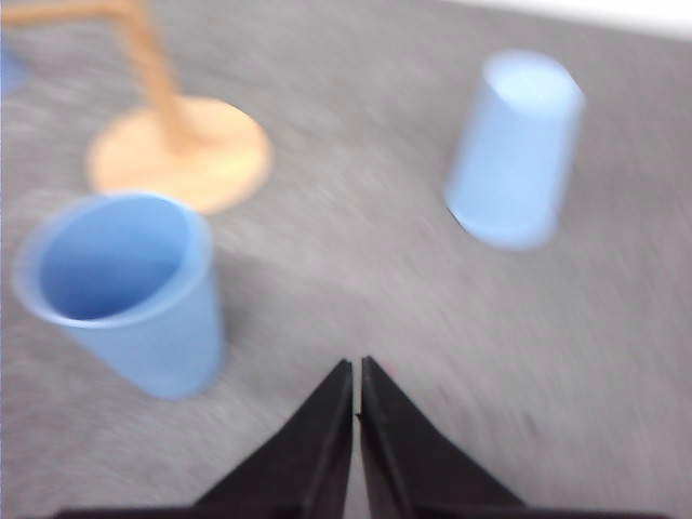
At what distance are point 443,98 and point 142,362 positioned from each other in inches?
15.30

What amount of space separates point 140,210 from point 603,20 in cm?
60.5

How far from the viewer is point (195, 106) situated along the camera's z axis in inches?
18.67

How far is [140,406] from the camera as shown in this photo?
299mm

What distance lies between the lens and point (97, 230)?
26.6 cm

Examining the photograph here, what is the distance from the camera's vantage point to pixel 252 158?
0.432m

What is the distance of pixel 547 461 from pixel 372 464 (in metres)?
0.222

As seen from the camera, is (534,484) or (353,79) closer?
(534,484)

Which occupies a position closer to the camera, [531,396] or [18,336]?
[531,396]

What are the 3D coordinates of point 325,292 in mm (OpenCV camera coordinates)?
(-21, 25, 352)

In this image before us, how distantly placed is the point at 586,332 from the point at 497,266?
0.075m

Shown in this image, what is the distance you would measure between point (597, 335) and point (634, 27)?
0.460 m

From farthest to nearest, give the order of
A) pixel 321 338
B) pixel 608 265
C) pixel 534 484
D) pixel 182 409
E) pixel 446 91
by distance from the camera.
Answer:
pixel 446 91 → pixel 608 265 → pixel 321 338 → pixel 182 409 → pixel 534 484

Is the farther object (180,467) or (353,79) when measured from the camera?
(353,79)

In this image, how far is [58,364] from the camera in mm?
316

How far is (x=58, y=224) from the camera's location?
0.815 ft

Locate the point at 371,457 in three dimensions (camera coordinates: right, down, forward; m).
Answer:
(0.003, 0.041, 0.100)

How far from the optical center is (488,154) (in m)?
0.342

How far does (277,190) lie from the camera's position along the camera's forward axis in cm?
41.8

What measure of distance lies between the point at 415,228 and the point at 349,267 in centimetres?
6.6

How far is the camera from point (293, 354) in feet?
1.053

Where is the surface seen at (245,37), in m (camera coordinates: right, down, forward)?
(-0.130, -0.261, 0.581)

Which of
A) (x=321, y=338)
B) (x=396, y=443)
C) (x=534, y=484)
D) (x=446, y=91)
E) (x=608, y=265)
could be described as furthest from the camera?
(x=446, y=91)
